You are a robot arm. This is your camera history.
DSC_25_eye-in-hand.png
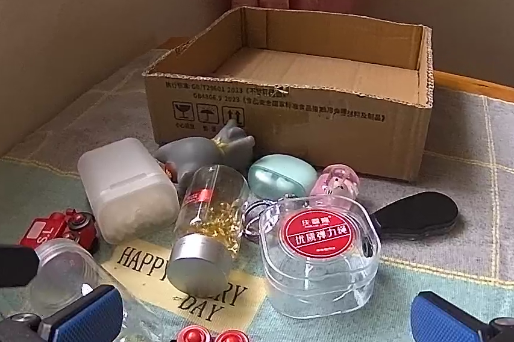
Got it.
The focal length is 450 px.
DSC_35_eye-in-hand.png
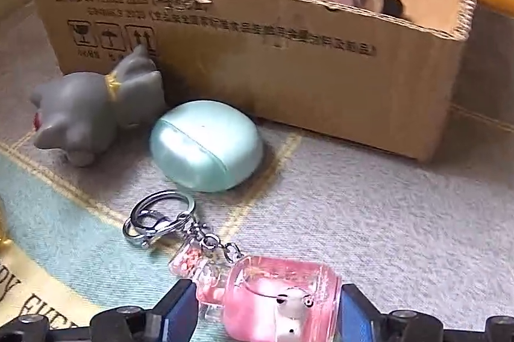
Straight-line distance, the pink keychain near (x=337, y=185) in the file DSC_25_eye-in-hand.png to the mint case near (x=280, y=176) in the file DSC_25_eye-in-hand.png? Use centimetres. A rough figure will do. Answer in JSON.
{"estimate_cm": 5}

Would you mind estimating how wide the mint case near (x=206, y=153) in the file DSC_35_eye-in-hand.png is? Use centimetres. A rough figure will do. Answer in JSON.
{"estimate_cm": 5}

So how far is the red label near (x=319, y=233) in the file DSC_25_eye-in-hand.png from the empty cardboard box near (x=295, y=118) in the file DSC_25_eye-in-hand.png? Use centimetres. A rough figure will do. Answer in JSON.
{"estimate_cm": 13}

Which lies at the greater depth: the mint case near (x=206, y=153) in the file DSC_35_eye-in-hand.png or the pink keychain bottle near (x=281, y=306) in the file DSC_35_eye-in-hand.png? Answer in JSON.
{"estimate": "mint case"}

